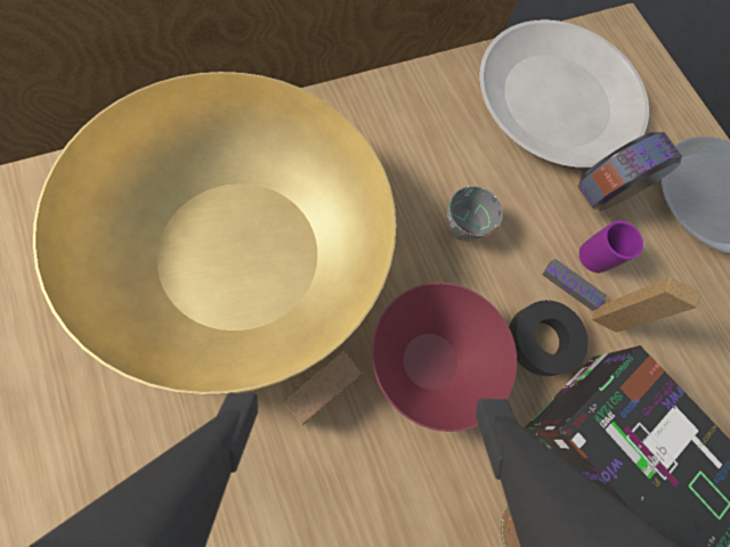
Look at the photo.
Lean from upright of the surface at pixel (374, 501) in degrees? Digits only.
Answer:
90
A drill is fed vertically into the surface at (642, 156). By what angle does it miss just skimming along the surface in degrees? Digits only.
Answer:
67
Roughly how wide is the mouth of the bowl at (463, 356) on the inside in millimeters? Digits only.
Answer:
113
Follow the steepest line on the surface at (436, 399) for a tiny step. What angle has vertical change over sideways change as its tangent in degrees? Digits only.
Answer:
52
